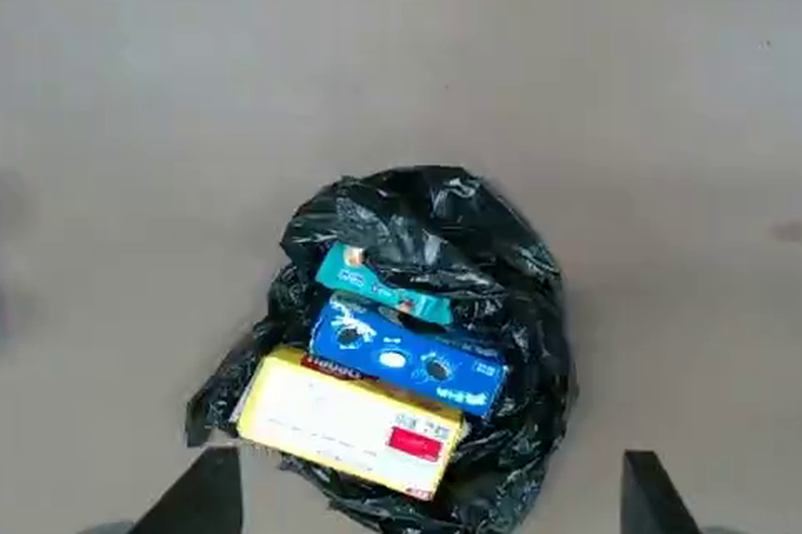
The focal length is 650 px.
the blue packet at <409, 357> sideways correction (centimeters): left: 5.4
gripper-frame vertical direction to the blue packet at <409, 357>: down
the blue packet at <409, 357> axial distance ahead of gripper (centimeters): 42.4
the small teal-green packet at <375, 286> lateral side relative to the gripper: left
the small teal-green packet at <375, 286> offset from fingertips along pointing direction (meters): 0.403
